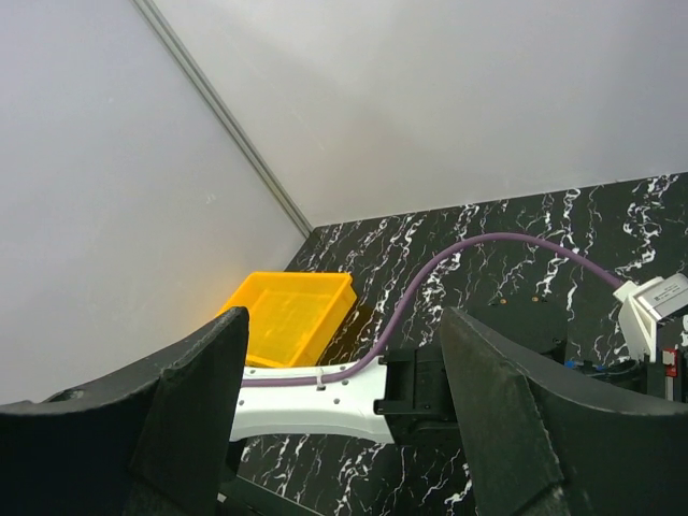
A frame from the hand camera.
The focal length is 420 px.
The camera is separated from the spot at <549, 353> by 26.8 cm.
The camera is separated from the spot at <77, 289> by 85.1 cm.
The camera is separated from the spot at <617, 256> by 66.3 cm.
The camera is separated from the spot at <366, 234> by 111.3 cm.
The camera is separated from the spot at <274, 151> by 113.7 cm.
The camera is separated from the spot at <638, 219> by 69.6 cm.
